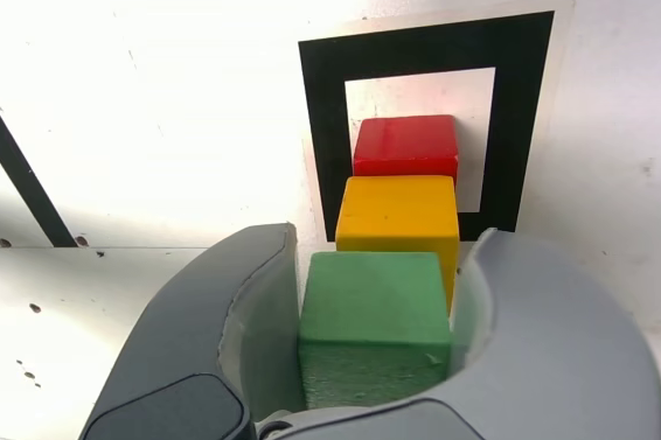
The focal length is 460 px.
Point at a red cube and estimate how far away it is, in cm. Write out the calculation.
Pixel: (415, 146)
Edges: (357, 142), (457, 149)
Size in the image = √((457 - 357)² + (149 - 142)²) = 100 px
Real size ≈ 4.0 cm
Distance = focal length × real size / size in the image = 460 × 4.0 / 100 = 18.4 cm
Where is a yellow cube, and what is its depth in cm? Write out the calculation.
Pixel: (391, 214)
Edges: (336, 232), (458, 244)
Size in the image = √((458 - 336)² + (244 - 232)²) = 123 px
Real size ≈ 4.0 cm
Distance = focal length × real size / size in the image = 460 × 4.0 / 123 = 15.0 cm
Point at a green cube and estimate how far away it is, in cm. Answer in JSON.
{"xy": [373, 327], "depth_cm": 11.3}
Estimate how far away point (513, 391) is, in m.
0.062
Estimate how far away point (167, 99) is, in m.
0.220
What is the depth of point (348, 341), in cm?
11.1
